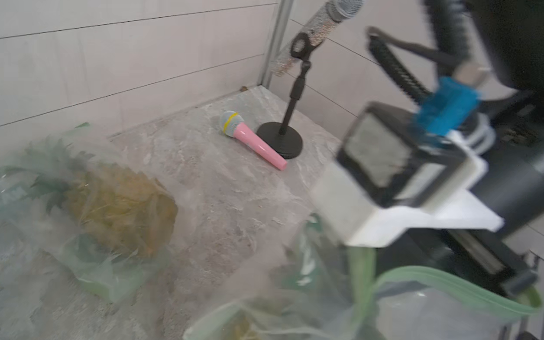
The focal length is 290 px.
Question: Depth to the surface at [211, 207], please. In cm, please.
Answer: 50.4

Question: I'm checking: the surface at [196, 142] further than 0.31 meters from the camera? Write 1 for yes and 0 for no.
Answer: 1

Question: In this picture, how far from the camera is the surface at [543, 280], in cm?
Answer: 61.5

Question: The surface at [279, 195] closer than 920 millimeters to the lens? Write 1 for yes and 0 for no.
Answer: 1

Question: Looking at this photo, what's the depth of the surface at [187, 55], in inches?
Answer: 24.6

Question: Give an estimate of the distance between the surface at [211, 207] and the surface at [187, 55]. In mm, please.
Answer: 330

